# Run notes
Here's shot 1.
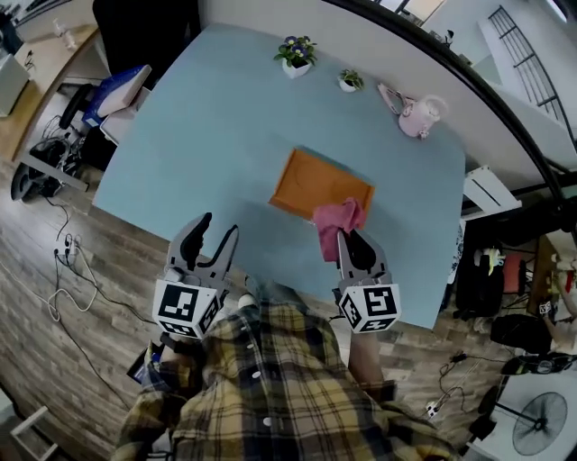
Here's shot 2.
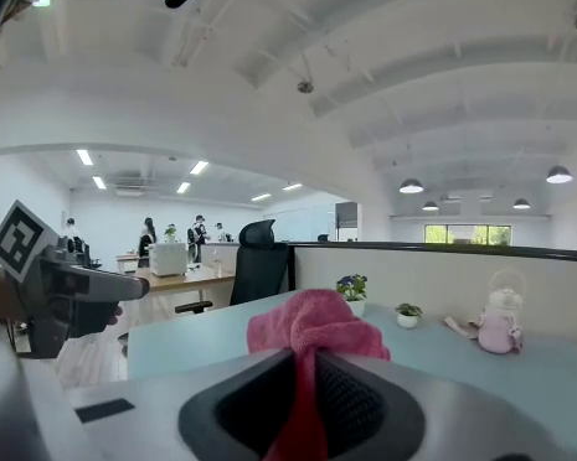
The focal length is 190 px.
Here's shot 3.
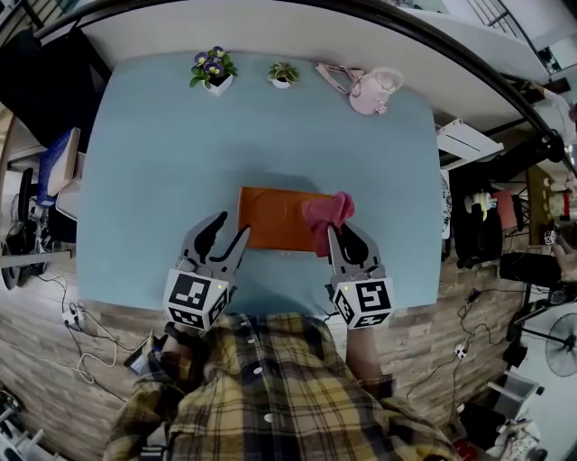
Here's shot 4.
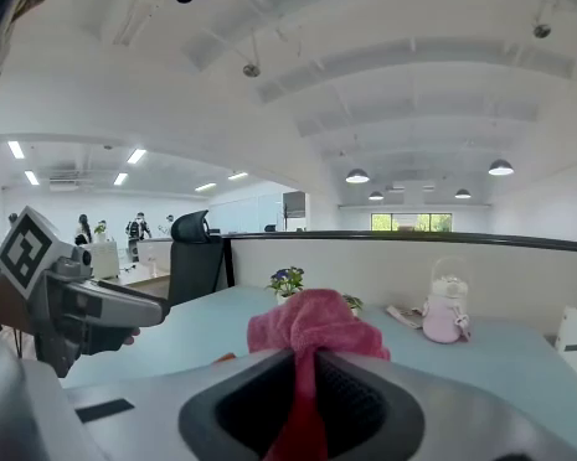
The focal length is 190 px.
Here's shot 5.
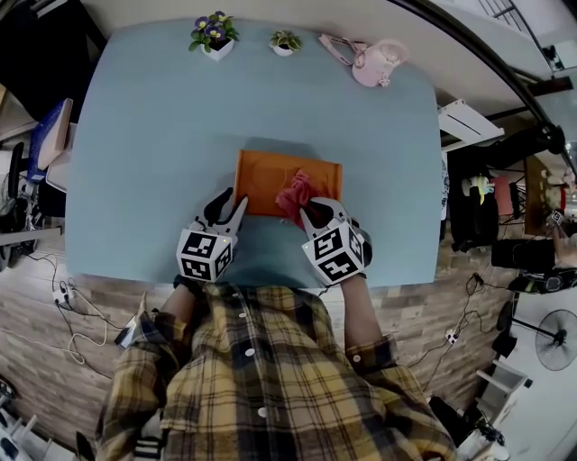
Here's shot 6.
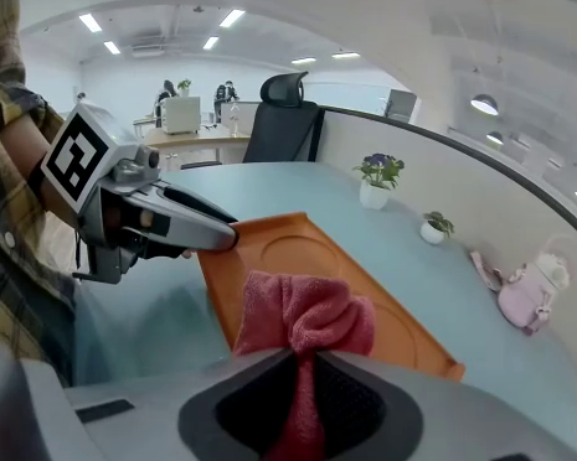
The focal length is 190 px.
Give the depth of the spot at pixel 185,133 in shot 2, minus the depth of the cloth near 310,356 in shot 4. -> 7.1ft
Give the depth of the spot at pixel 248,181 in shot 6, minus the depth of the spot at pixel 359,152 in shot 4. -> -13.9ft
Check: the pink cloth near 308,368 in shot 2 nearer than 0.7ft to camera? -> yes
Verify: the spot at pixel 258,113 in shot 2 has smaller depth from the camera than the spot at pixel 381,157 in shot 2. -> yes
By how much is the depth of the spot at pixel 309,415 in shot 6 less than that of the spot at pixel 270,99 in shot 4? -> 11.0ft
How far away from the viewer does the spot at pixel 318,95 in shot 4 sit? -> approx. 10.8ft
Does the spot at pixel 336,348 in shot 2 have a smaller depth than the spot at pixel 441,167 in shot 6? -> yes
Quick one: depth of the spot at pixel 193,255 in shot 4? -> approx. 3.2ft
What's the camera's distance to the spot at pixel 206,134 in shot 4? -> approx. 9.1ft
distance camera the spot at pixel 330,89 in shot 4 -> approx. 10.1ft
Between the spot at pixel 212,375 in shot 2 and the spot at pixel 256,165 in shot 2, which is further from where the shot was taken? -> the spot at pixel 256,165 in shot 2
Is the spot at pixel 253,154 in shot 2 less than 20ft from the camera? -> yes
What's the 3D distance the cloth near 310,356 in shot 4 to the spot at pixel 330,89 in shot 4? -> approx. 13.5ft
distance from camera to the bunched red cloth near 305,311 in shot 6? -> approx. 0.4ft
